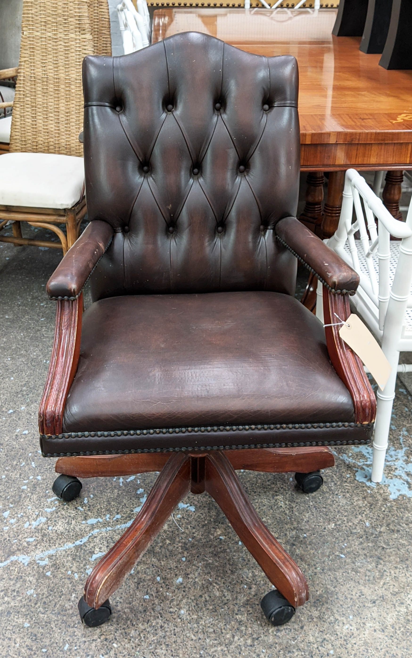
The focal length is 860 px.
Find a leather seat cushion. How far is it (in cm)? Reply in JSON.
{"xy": [203, 364], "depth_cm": 146.1}
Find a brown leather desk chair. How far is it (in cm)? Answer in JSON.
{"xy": [196, 304], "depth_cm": 168.1}
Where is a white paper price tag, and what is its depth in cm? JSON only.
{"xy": [366, 349], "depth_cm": 146.2}
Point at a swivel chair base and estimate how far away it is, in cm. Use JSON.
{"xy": [224, 496], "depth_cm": 162.0}
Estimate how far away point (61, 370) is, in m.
1.427
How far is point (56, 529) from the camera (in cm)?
173.2
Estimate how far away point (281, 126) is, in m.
1.710
